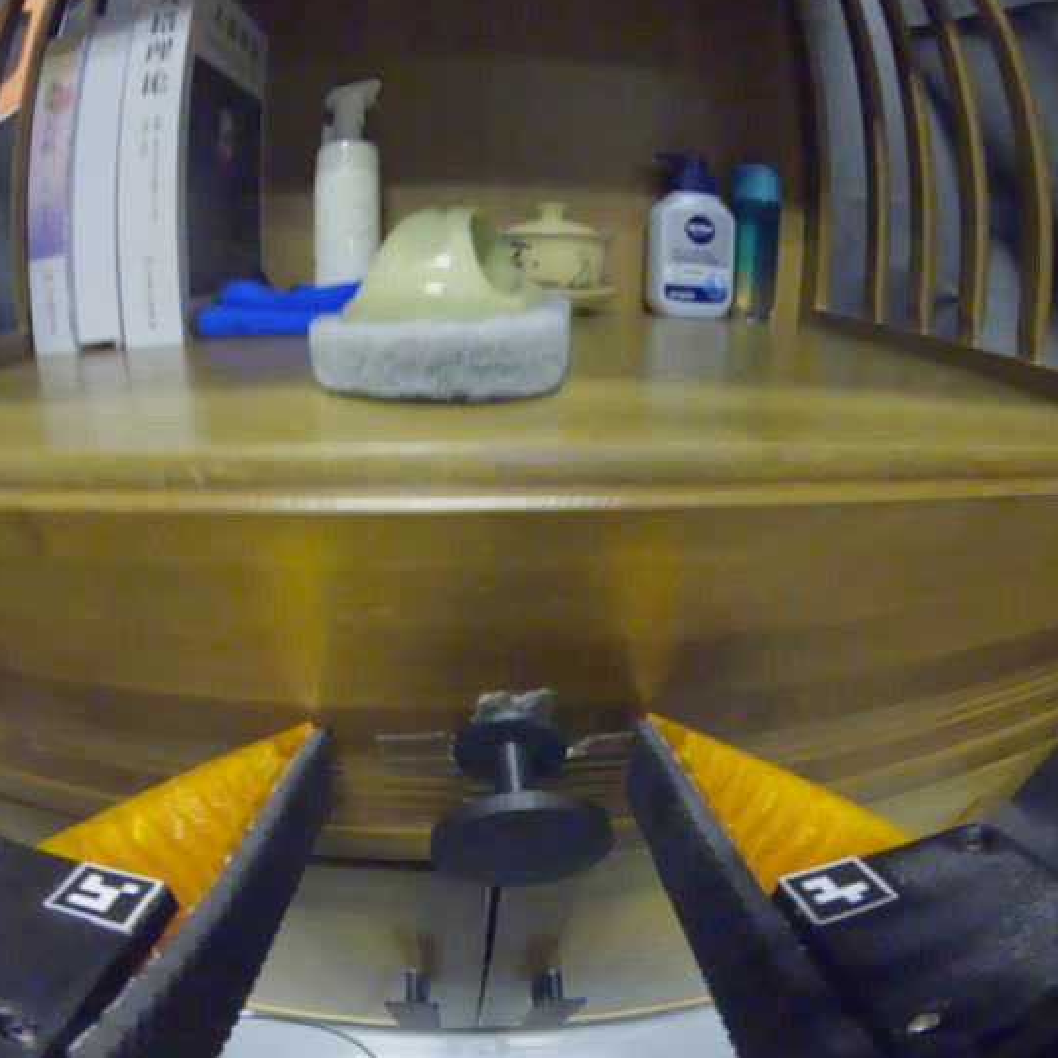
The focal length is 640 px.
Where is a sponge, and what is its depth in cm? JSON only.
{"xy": [450, 361], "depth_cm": 14.5}
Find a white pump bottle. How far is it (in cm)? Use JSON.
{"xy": [345, 164], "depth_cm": 34.9}
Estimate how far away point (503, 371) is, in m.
0.15
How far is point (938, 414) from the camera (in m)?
0.16
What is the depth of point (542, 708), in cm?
13.6
